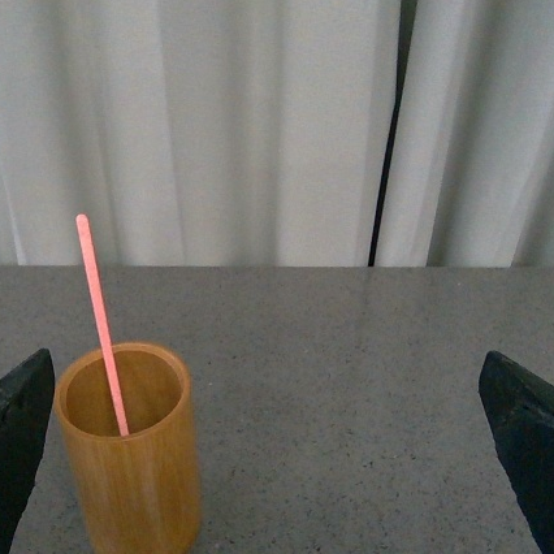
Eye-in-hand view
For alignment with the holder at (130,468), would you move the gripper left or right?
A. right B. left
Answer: B.
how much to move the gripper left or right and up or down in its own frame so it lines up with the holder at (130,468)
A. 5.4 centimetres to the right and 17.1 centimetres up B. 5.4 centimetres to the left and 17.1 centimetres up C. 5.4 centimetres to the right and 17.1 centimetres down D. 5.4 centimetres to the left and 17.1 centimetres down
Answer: D.
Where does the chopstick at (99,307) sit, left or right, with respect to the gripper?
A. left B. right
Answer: A.
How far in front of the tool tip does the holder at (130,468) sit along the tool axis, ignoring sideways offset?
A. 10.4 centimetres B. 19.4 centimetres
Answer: A.
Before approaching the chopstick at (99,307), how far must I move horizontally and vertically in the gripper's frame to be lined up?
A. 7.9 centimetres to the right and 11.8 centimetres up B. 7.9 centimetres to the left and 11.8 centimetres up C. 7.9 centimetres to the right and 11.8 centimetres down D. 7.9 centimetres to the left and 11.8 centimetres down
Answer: D.
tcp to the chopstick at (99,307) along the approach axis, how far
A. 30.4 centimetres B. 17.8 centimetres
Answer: B.
